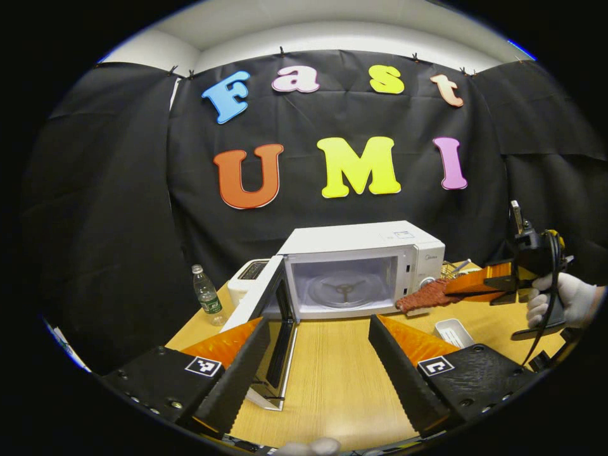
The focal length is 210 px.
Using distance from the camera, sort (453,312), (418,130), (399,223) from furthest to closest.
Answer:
(418,130) → (399,223) → (453,312)

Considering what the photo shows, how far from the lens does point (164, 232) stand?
0.704 meters

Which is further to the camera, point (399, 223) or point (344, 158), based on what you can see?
point (344, 158)

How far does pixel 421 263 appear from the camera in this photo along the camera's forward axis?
1.276 feet

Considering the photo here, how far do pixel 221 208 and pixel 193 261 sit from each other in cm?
31.4

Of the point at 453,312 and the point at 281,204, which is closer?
the point at 453,312

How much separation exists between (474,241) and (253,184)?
1100mm

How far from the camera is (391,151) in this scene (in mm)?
744

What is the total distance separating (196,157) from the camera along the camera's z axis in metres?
0.741

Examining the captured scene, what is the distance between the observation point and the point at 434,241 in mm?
400

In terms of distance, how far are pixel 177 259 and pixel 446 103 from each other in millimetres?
1540

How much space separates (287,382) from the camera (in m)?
0.294

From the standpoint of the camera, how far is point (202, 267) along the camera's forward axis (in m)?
0.833

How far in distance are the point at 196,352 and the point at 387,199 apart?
83.5 cm

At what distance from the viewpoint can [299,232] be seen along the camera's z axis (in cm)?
62.4

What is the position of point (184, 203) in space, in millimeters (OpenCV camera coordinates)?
(-515, -119, 757)

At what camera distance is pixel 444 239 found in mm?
784

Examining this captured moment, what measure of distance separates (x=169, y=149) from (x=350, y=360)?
1.082 metres

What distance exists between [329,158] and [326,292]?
572 millimetres

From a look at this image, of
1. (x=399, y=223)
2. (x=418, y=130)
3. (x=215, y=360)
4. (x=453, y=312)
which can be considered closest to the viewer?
(x=215, y=360)

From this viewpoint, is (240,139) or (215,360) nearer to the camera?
(215,360)

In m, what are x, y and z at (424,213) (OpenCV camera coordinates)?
(0.516, -0.076, 0.763)

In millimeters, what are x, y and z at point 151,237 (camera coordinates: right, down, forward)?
(-622, 38, 650)
